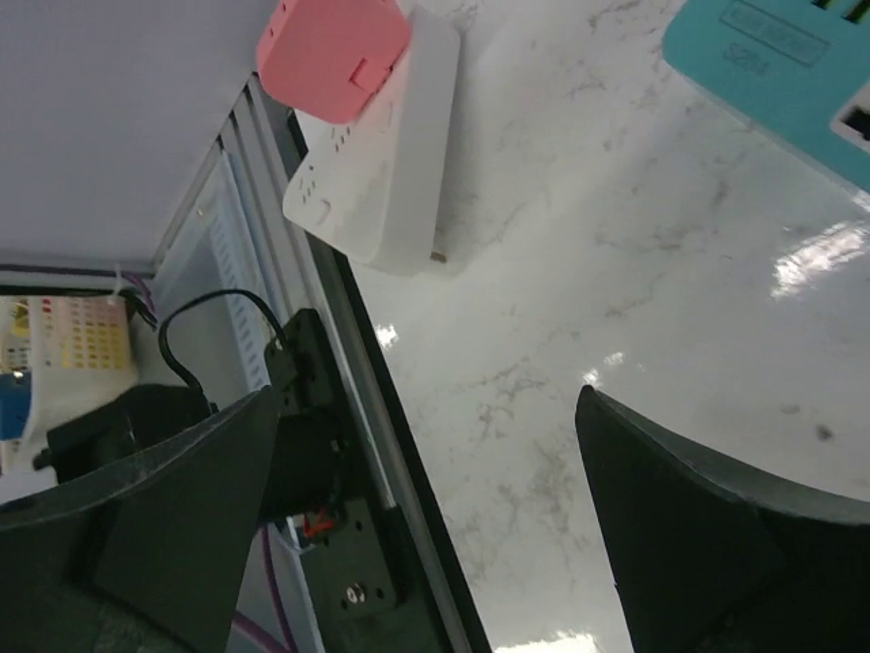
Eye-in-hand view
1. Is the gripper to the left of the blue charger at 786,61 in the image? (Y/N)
Y
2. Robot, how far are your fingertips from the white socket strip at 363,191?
~151 mm
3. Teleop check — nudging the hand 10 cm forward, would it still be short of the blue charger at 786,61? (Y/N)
N
